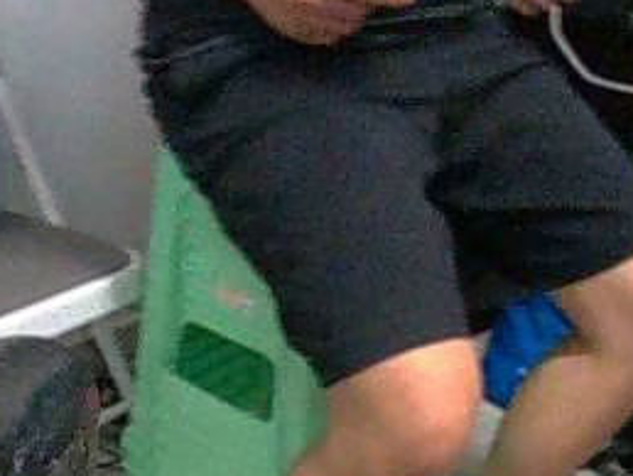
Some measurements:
- estimated depth of pixel (582, 437) (cm): 97.7
- closest to lens, pixel (136, 420) or pixel (359, 3): pixel (359, 3)
- depth at pixel (153, 322) (cm): 109.0
- pixel (234, 401) distance to camera (cm): 107.6
